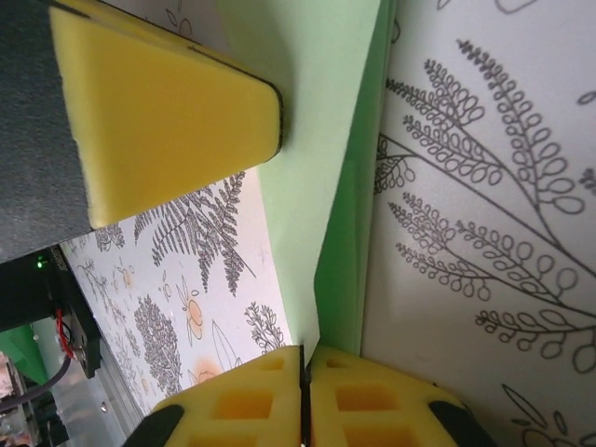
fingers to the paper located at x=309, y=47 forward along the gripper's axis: 0.010 m
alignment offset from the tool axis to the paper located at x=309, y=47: 0.001 m to the right; 0.073 m up
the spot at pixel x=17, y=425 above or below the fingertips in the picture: below
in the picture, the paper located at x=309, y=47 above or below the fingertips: above
